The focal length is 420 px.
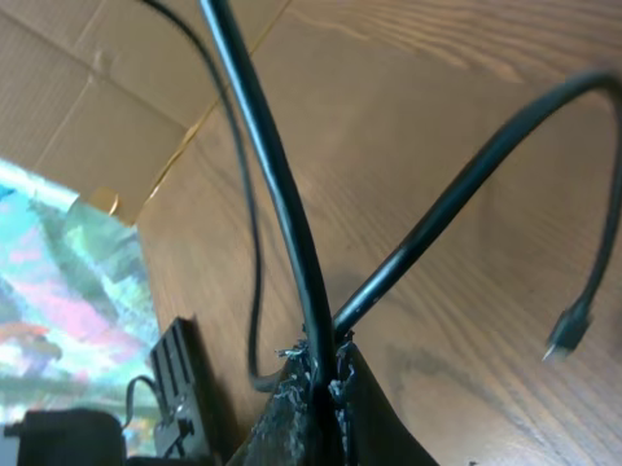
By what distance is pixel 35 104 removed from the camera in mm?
643

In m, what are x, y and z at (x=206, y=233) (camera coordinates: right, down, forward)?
(-0.143, 0.001, 0.577)

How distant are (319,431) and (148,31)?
2.394 feet

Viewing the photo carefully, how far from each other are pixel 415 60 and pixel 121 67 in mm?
483

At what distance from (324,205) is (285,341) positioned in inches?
5.42

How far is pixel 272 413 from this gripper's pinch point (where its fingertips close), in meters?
0.026

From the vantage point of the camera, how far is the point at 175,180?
73.4 centimetres

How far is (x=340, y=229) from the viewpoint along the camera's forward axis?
0.393 metres

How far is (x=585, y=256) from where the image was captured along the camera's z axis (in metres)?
0.241

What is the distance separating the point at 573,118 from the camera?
280 millimetres

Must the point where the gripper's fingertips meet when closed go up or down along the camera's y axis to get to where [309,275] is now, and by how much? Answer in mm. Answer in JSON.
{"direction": "up", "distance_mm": 26}

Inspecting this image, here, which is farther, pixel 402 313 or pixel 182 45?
pixel 182 45

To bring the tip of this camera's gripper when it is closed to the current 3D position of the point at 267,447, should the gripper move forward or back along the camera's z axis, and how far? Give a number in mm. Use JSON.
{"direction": "back", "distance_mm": 34}

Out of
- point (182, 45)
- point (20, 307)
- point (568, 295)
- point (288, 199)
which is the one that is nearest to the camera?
point (288, 199)

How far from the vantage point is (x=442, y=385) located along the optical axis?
0.880 feet

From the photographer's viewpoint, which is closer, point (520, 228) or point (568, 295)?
point (568, 295)

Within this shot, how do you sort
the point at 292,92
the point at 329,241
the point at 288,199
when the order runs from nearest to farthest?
the point at 288,199
the point at 329,241
the point at 292,92

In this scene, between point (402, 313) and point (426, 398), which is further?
point (402, 313)

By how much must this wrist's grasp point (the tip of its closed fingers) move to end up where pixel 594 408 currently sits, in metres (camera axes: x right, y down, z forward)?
(0.143, 0.054, 0.115)

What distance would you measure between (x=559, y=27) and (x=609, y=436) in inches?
11.23

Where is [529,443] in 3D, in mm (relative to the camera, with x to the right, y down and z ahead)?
(117, 113, 223)

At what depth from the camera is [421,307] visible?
0.989 ft

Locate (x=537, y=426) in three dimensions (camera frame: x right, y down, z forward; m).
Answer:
(0.121, 0.104, 0.223)

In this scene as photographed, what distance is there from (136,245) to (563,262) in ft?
2.527

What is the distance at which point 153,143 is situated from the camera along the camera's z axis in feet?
2.447

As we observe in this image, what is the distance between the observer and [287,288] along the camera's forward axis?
41.3cm

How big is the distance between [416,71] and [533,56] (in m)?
0.114
